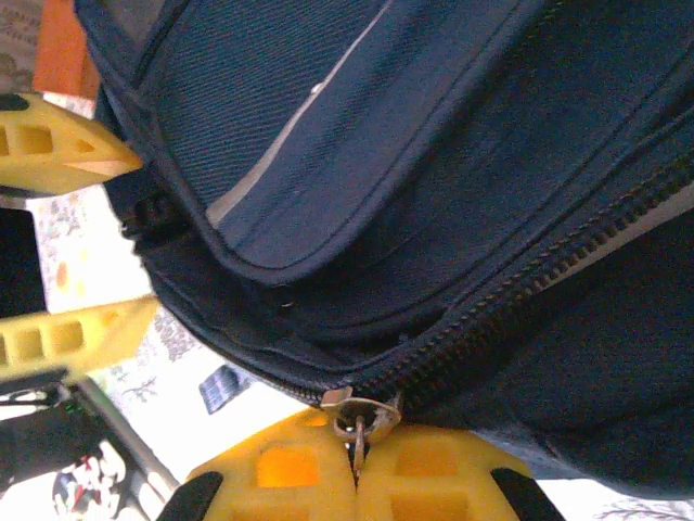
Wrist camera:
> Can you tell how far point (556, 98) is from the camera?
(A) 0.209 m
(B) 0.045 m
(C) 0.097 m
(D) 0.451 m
(C)
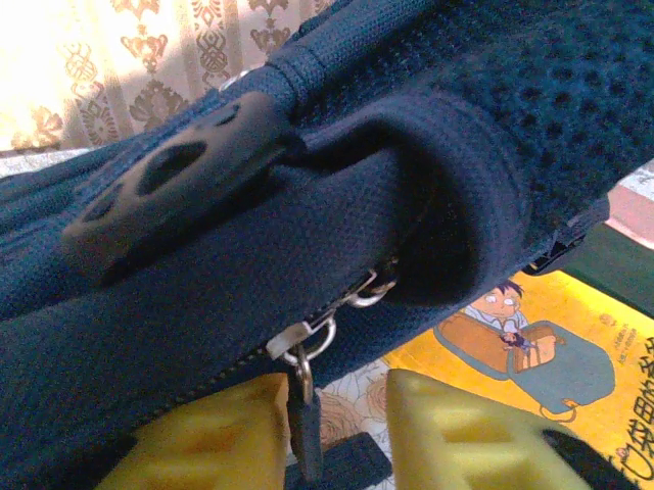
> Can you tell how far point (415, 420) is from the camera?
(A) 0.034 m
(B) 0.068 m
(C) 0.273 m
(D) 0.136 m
(B)
